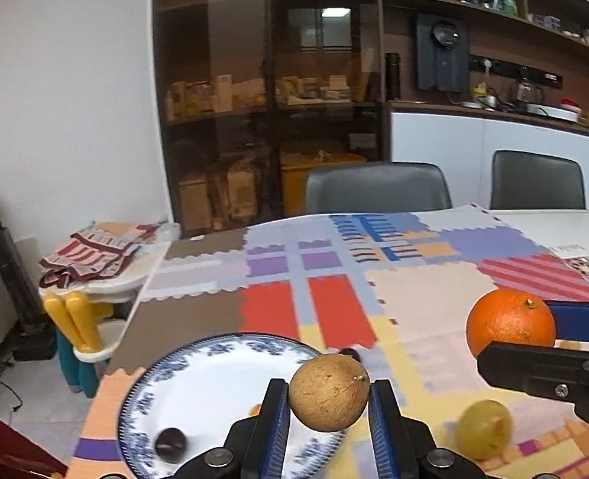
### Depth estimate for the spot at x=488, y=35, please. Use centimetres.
It's about 148 cm away.

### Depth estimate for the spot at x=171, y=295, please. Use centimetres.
Approximately 54 cm.

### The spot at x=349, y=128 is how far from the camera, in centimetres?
That's 139 cm.

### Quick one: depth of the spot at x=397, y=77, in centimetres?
The depth is 142 cm.

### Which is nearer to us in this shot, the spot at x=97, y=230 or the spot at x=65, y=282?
The spot at x=65, y=282 is closer to the camera.

